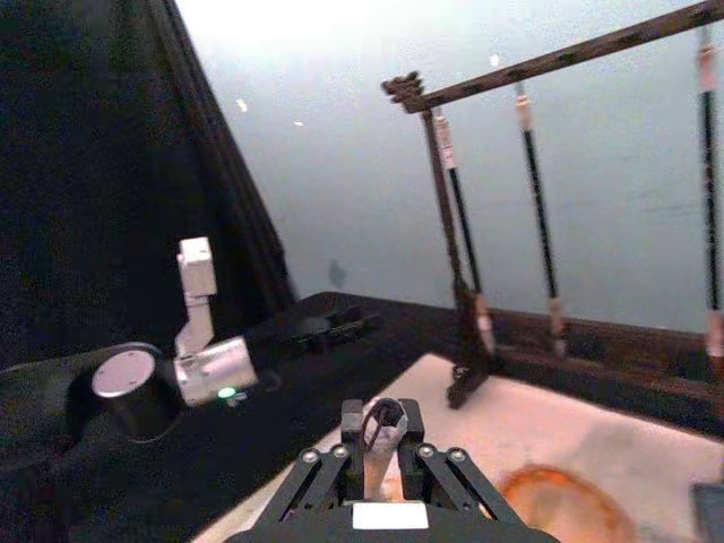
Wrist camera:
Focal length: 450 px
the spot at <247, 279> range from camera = 43.9 inches
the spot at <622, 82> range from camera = 17.7 inches
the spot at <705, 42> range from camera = 10.7 inches
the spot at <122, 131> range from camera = 36.6 inches
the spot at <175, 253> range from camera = 39.7 inches
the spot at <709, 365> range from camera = 14.0 inches
